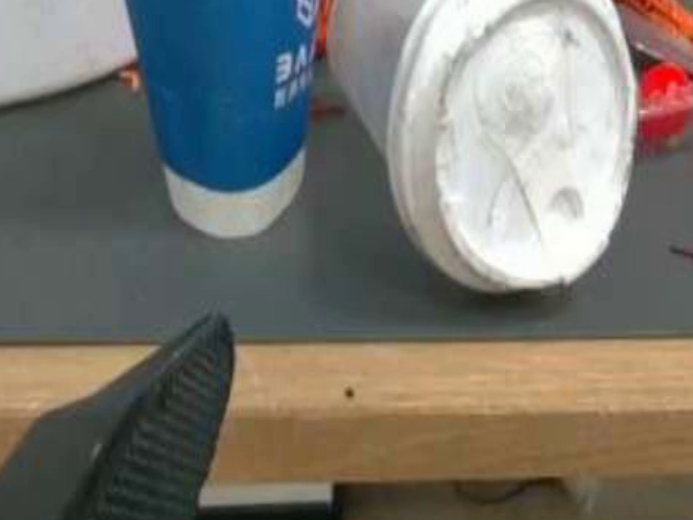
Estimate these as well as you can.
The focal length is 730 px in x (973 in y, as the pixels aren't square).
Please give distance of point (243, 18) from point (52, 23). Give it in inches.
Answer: About 5.6in.
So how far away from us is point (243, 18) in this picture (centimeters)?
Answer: Point (243, 18) sits about 23.2cm away.
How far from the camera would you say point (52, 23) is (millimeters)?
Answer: That's 337mm.
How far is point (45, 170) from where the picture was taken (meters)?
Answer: Roughly 0.310m from the viewpoint.
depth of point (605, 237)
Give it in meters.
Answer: About 0.219m from the camera.
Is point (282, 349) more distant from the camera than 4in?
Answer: yes
